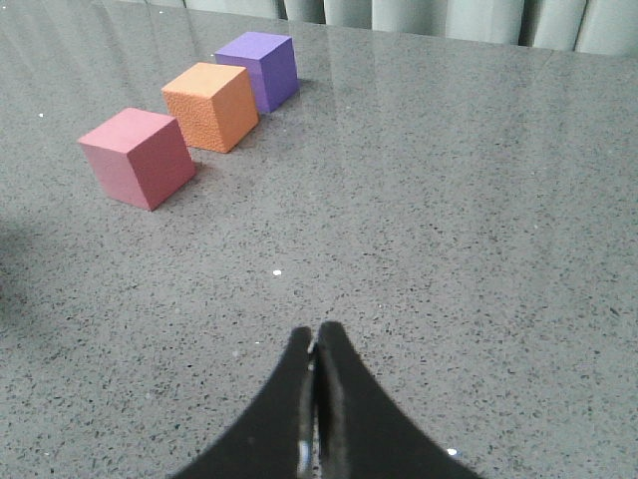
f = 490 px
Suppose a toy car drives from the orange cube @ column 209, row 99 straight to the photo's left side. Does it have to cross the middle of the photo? No.
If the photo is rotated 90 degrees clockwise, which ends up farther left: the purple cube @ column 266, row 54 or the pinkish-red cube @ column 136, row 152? The pinkish-red cube.
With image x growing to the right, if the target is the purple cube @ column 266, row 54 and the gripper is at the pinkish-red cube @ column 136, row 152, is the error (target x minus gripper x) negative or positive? Positive.
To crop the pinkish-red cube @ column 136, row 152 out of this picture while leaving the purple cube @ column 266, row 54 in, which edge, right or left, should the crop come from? Left.
